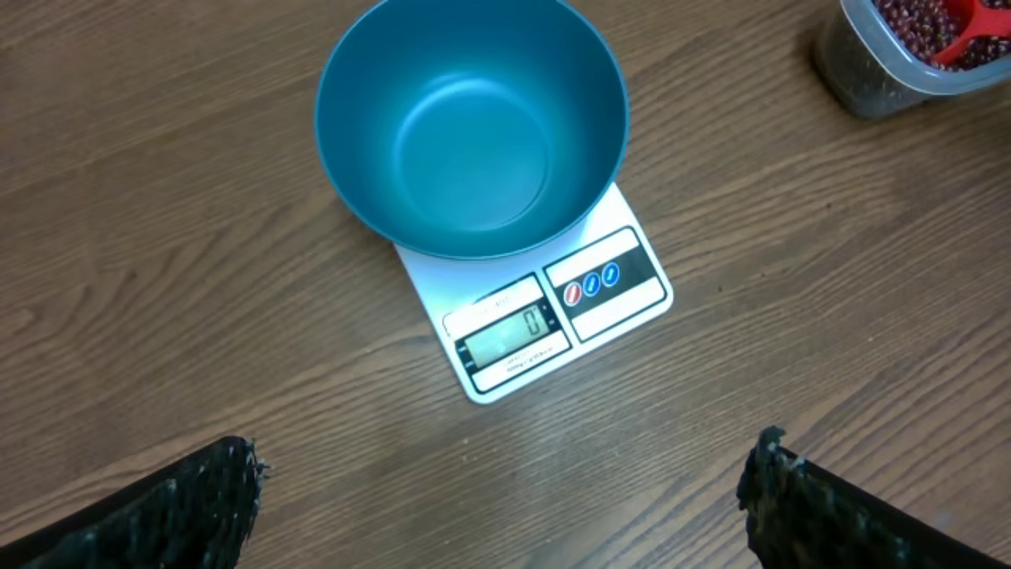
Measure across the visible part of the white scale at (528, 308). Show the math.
Physical size ≈ 15.3 cm
Edges: (434, 330), (641, 226)
Size in pixels = √((641 − 434)² + (330 − 226)²) = 232 px
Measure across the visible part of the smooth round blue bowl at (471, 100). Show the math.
Physical size ≈ 16.5 cm
Edges: (316, 129), (627, 129)
Size in pixels = 627 − 316 = 311 px
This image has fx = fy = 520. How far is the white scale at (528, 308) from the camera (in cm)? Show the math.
Distance = focal length × physical size / size in pixels = 520 × 15.3 / 232 = 34.3 cm
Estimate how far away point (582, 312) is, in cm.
33.6
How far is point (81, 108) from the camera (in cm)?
38.0
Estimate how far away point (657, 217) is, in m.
0.369
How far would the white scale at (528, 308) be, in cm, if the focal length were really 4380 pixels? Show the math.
Distance = focal length × physical size / size in pixels = 4380 × 15.3 / 232 = 288.9 cm
